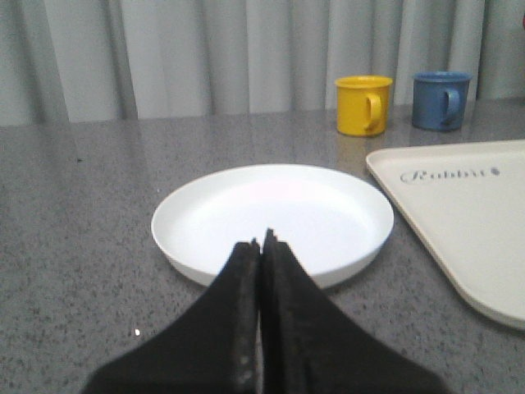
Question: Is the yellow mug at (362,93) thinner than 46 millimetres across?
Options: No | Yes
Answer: No

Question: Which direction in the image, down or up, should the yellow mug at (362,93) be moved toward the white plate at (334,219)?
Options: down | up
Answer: down

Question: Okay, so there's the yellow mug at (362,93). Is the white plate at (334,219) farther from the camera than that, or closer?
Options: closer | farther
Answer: closer

